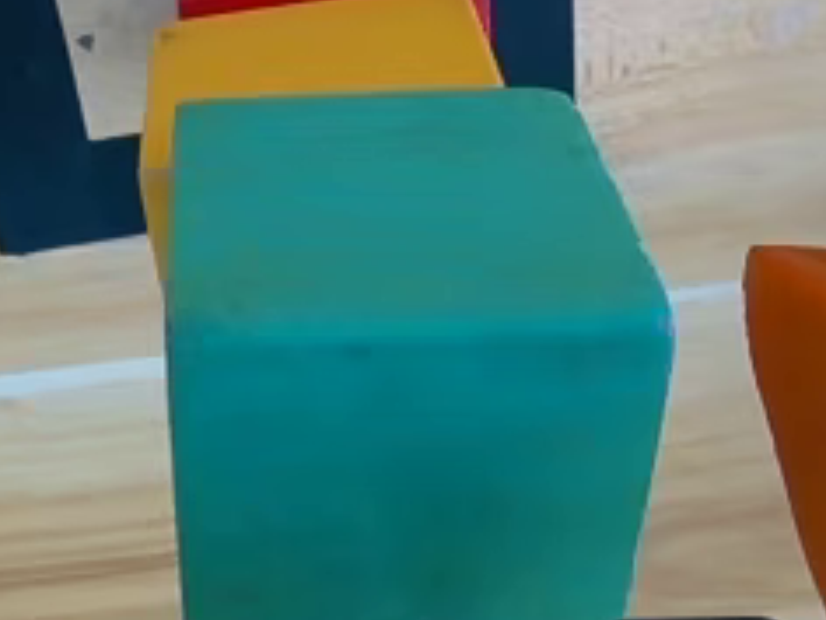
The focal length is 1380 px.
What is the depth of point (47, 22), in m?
0.221
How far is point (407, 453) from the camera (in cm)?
11.1
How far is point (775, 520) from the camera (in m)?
0.285
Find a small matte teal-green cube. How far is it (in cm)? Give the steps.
Location: (418, 313)
Edge pixels: (169, 386), (669, 369)
Apparent size = √((669 - 169)² + (386 - 369)²) = 500 px
Physical size ≈ 3.9 cm
Distance = focal length · physical size / apparent size = 1380 · 3.9 / 500 = 10.8 cm
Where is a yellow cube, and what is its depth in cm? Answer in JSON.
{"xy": [386, 40], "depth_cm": 16.3}
